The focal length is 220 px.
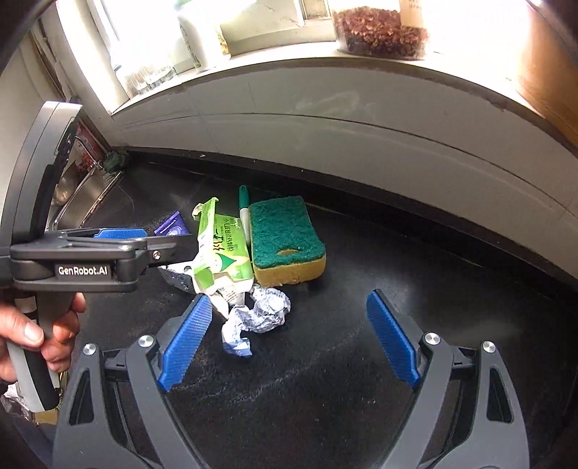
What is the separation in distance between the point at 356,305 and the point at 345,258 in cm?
5.2

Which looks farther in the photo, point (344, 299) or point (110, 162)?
point (110, 162)

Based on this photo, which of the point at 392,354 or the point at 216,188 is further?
the point at 216,188

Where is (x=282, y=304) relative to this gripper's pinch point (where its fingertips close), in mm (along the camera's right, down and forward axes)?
(-8, 22, 56)

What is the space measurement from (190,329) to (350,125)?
0.190 meters

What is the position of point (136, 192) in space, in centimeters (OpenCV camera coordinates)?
(-35.6, -10.1, 41.2)

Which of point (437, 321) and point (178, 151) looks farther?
point (178, 151)

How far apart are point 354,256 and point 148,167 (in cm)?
53.0

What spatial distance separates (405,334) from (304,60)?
0.194 meters

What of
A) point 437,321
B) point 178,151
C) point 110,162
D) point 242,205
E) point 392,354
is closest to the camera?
point 392,354

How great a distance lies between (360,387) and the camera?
156 millimetres

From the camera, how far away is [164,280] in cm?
26.2

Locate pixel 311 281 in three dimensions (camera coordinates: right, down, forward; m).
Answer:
(0.021, 0.046, 0.222)

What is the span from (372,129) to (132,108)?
0.467 meters

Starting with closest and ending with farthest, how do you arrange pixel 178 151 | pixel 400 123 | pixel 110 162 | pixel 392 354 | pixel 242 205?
pixel 392 354
pixel 400 123
pixel 242 205
pixel 178 151
pixel 110 162

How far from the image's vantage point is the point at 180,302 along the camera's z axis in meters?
0.238

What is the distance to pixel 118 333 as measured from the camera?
0.228 meters

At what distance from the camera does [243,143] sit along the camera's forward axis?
0.887ft

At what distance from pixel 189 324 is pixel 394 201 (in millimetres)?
204

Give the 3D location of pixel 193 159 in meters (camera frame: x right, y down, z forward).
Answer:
(-0.169, -0.133, 0.341)

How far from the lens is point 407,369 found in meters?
0.062

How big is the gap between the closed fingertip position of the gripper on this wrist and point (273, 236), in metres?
0.087

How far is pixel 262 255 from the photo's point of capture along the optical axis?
0.185 meters

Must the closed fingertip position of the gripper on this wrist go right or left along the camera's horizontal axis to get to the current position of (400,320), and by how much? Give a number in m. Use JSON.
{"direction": "right", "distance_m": 0.046}

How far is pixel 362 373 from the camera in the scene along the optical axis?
0.533 feet

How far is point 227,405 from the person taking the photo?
16.5 cm

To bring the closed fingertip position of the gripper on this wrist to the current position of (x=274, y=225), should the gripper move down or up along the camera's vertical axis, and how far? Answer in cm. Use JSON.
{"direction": "up", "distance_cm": 4.7}
